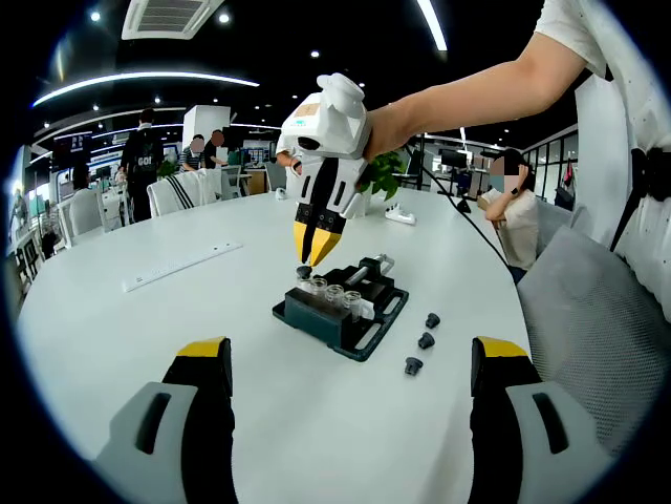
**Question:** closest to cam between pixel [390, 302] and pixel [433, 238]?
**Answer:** Pixel [390, 302]

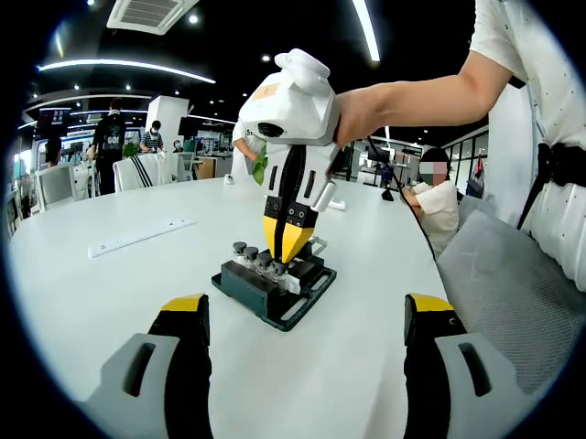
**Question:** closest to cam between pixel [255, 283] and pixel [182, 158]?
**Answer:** Pixel [255, 283]

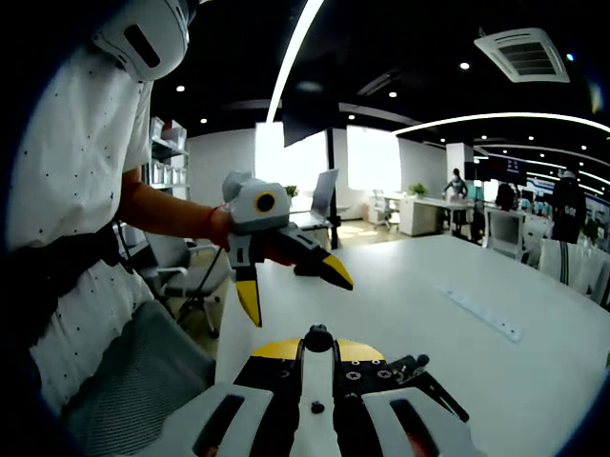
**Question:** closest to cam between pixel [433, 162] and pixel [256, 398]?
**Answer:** Pixel [256, 398]

